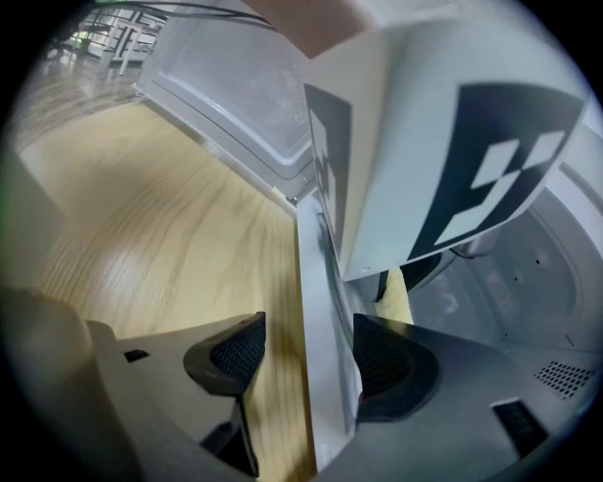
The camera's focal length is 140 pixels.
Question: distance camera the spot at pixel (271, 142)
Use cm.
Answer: 17.9

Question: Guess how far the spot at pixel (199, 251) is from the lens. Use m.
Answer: 0.102

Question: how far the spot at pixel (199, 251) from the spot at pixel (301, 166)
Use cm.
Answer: 16.8

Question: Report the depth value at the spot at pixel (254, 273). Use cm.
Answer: 13.1

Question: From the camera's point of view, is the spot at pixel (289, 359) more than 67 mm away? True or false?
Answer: True.

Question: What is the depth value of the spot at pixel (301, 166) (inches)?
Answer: 7.7

